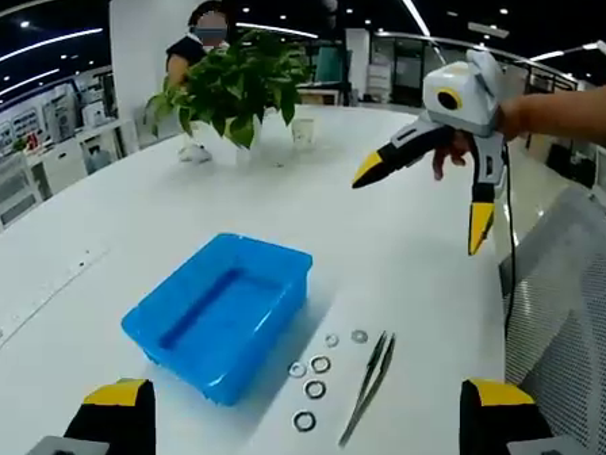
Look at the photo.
the spot at (244,150) depth (inches):
26.0
the spot at (410,22) depth estimate (inches):
178.2
camera-nearest of the spot at (160,350) and the spot at (490,49):
spot at (160,350)
camera range to the spot at (76,213) (inches):
21.2
straight-line distance the spot at (490,49) to the spot at (410,22) (inches):
68.6
the spot at (286,439) z distance from camera (inches):
6.9
estimated depth of the spot at (252,350) (inches):
8.2
